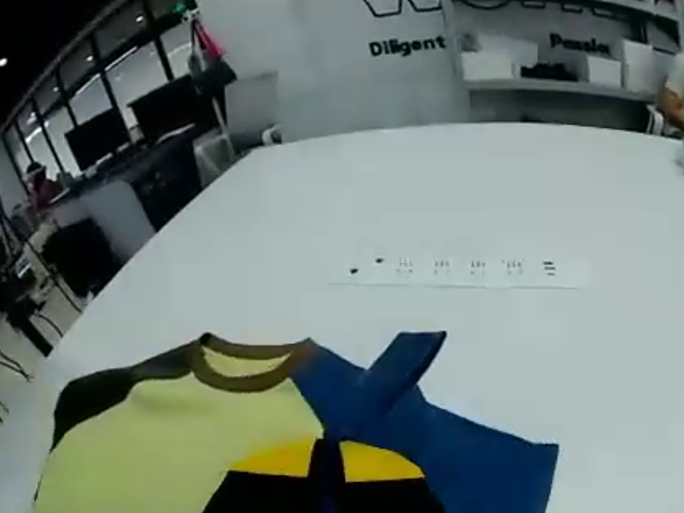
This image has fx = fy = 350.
Relative to the camera, the point at column 472, row 323 sits at a depth of 30.9 cm.
Between the point at column 397, row 66 and the point at column 288, row 429, the more distant from the lens is the point at column 397, row 66.
The distance between the lens and the point at column 390, row 143 is 78.1 cm.
